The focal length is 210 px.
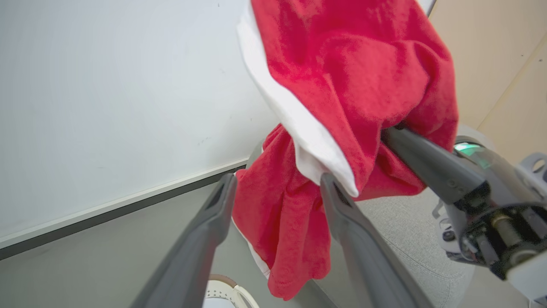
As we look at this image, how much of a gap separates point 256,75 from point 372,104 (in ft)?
0.20

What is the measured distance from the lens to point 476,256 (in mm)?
108

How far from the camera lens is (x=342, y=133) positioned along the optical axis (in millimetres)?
106

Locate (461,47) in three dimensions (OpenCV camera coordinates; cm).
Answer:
(95.5, -59.1, 100.4)

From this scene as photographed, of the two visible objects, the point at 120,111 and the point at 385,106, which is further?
the point at 120,111

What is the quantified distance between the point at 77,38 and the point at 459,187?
0.62m

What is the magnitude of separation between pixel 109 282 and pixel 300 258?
2.007ft

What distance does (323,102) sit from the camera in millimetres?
106

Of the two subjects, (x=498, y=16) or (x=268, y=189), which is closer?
(x=268, y=189)

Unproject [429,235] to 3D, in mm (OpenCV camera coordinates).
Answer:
(291, 134, 380)

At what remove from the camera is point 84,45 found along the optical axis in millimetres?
398

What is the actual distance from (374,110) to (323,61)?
0.123 feet

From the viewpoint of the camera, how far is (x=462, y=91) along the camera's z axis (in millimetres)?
1017

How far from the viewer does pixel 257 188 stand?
13.3 cm

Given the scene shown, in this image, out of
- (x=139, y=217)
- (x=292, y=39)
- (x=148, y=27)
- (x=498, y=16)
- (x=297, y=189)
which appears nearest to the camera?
(x=292, y=39)

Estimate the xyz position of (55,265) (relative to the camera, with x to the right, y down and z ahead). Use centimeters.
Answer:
(-56.9, 26.5, 50.5)

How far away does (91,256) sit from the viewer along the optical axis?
544mm

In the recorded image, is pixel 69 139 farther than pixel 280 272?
Yes

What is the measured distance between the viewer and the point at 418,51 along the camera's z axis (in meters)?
0.11

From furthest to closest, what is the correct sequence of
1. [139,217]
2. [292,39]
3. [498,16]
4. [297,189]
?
[498,16]
[139,217]
[297,189]
[292,39]

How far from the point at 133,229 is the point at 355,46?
76.0 centimetres

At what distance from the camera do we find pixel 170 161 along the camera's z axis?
2.216 feet

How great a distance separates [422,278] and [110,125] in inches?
29.29
